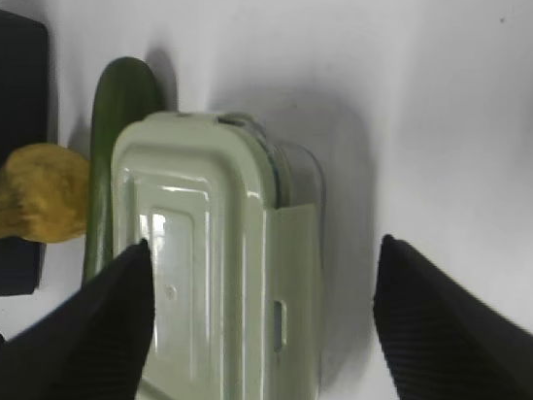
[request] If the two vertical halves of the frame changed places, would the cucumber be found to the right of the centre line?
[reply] yes
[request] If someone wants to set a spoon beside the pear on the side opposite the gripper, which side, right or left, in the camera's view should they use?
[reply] left
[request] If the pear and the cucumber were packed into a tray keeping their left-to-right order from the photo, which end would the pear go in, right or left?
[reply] left
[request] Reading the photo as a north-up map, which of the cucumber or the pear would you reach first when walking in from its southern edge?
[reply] the pear
